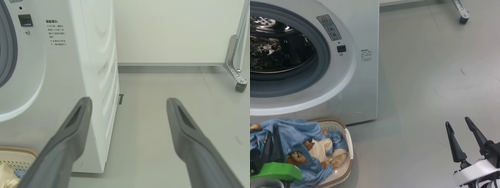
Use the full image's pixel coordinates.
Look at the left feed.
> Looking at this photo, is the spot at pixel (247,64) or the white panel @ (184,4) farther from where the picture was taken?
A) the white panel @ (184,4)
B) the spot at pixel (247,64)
B)
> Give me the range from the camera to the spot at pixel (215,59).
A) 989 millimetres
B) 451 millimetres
A)
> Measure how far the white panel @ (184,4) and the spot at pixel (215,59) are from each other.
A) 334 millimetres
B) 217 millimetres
A)
